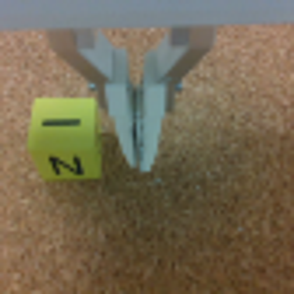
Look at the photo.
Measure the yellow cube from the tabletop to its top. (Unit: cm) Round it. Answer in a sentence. In this pose, the height of the yellow cube is 4 cm.
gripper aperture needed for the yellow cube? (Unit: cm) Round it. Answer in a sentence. The yellow cube measures 3 cm across.
